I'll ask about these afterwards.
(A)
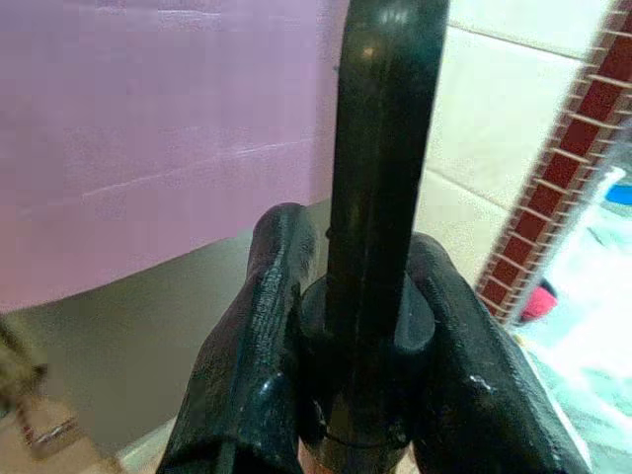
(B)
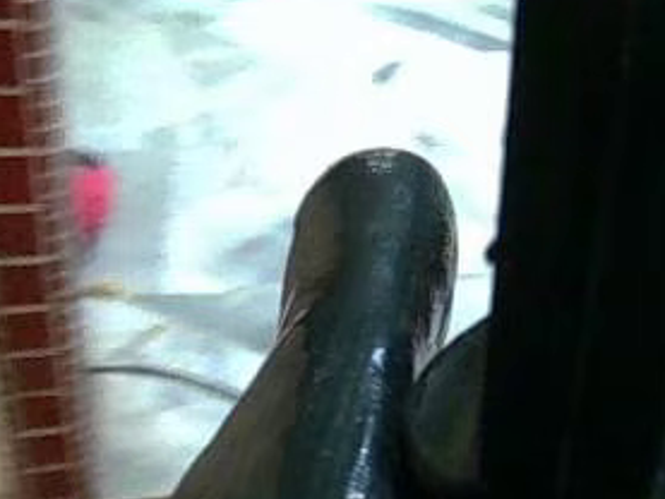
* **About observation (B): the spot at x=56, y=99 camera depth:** 0.715 metres
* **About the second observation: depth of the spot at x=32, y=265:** 0.779 metres
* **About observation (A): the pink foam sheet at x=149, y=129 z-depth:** 0.412 metres
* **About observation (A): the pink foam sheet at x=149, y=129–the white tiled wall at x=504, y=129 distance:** 0.480 metres
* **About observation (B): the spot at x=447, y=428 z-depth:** 0.063 metres
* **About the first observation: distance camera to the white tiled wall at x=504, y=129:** 0.587 metres
